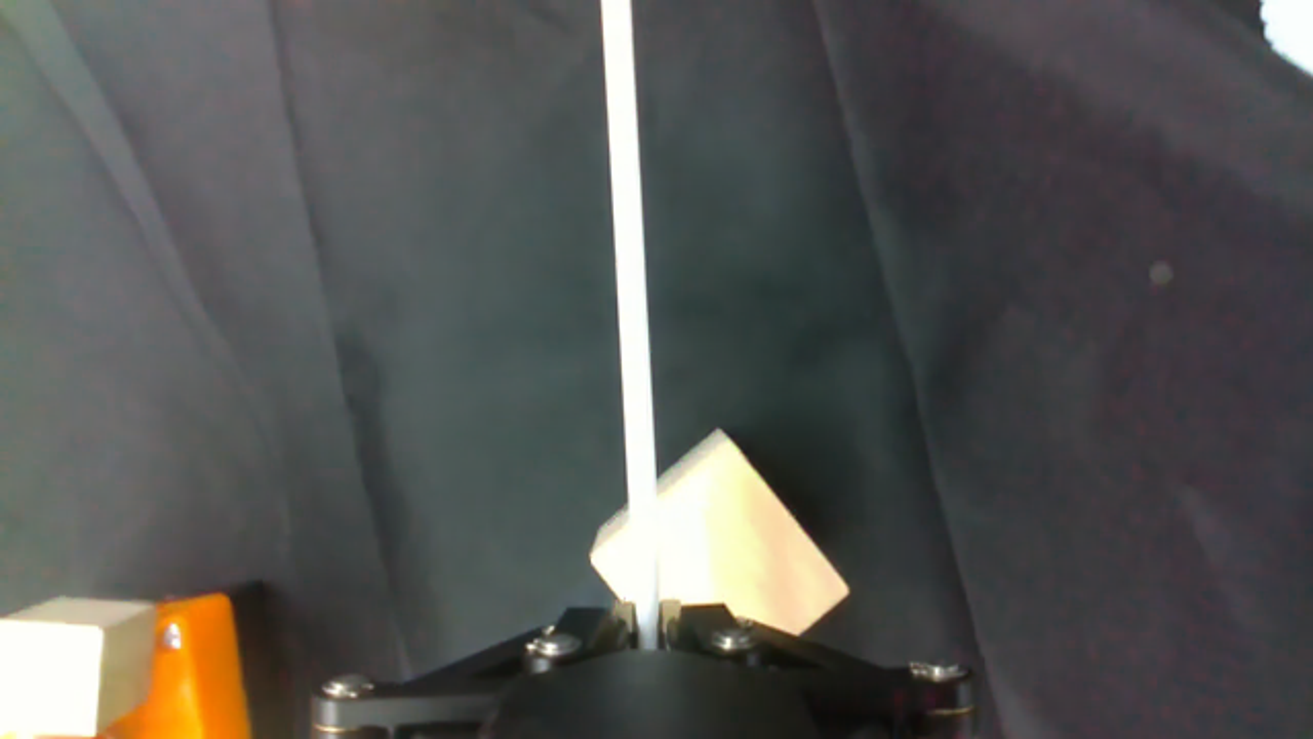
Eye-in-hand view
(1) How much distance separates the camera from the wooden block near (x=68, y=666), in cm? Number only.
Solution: 25.6
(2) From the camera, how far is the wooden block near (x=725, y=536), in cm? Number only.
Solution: 29.4
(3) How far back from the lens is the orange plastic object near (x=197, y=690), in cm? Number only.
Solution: 28.7
